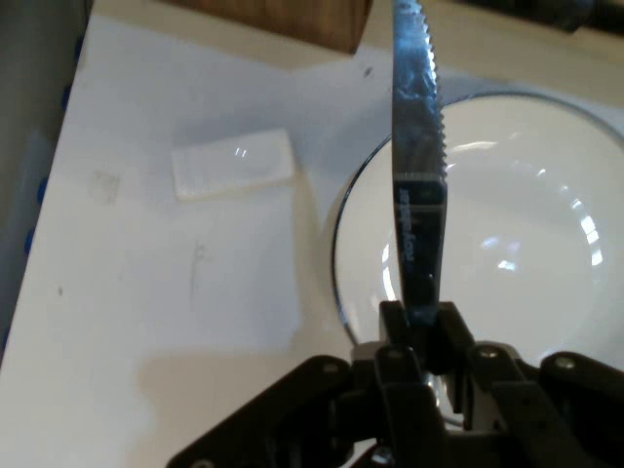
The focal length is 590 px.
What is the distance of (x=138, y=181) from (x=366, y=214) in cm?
14.8

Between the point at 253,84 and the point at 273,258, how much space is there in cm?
11.2

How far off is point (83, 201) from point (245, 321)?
0.425ft

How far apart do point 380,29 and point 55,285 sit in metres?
0.259

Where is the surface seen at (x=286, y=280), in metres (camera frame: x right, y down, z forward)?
(-0.016, 0.029, 0.359)

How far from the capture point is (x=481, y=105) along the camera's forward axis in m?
0.334

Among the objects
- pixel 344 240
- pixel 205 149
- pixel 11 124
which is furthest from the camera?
pixel 11 124

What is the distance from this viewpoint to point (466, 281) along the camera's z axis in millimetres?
346

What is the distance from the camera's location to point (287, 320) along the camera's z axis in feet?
1.171

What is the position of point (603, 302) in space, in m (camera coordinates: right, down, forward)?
(0.164, 0.039, 0.336)

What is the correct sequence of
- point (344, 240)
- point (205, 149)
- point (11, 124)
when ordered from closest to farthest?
1. point (344, 240)
2. point (205, 149)
3. point (11, 124)

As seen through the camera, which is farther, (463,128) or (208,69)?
(208,69)

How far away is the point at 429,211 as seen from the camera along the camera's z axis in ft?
0.530

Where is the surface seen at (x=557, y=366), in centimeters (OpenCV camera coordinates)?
(5.5, 3.0, 13.4)

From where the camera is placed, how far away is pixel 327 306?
355 mm

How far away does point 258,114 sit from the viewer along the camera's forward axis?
1.221ft

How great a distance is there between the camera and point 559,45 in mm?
359

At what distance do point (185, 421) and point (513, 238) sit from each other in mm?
223

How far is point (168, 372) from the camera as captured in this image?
14.18 inches

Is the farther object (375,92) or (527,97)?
(375,92)

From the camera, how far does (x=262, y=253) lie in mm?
363

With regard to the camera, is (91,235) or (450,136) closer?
(450,136)

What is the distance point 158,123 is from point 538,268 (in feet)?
0.817
